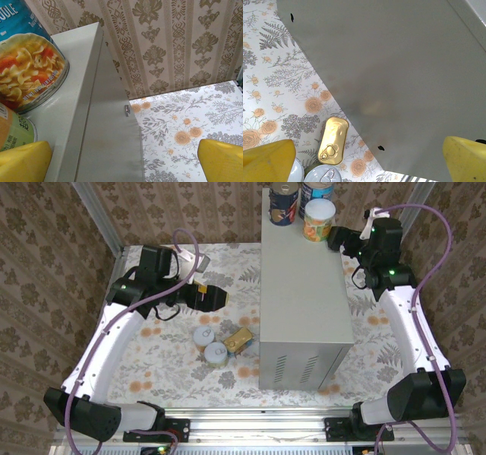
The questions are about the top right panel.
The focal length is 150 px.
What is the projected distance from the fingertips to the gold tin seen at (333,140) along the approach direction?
about 17.5 cm
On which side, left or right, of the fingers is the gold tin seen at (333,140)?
left
